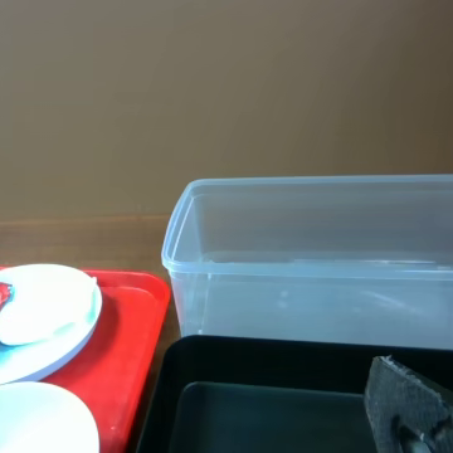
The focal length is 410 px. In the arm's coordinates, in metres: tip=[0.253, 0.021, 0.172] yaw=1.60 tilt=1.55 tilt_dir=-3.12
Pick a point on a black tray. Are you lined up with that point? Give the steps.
Black tray: pixel (337, 378)
Spot straight below the gripper: below the image
Offset right in the image ≈ 0.112 m
Offset up in the image ≈ 0.154 m
Image right, in the arm's axes = (cos(yaw), sin(yaw)) = (cos(1.60), sin(1.60)) = (-0.029, 1.000)
Image up, in the arm's axes = (-sin(yaw), cos(yaw)) = (-1.000, -0.029)
Move = offset right × image right + offset up × image up = 0.112 × (-0.029, 1.000) + 0.154 × (-1.000, -0.029) = (-0.157, 0.108) m
Goal = tip + move = (0.253, 0.021) + (-0.157, 0.108) = (0.096, 0.129) m
Distance to move = √((-0.157)² + 0.108²) = 0.191 m
Lined up (within 0.02 m)? 0.191 ≥ 0.02, so no
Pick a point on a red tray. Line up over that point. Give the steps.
Red tray: pixel (136, 327)
Spot straight below the gripper: below the image
Offset right in the image ≈ -0.048 m
Offset up in the image ≈ 0.243 m
Image right, in the arm's axes = (cos(yaw), sin(yaw)) = (cos(1.60), sin(1.60)) = (-0.029, 1.000)
Image up, in the arm's axes = (-sin(yaw), cos(yaw)) = (-1.000, -0.029)
Move = offset right × image right + offset up × image up = -0.048 × (-0.029, 1.000) + 0.243 × (-1.000, -0.029) = (-0.242, -0.055) m
Goal = tip + move = (0.253, 0.021) + (-0.242, -0.055) = (0.011, -0.034) m
Distance to move = √((-0.242)² + (-0.055)²) = 0.248 m
Lined up before moving (within 0.02 m)? 0.248 ≥ 0.02, so no
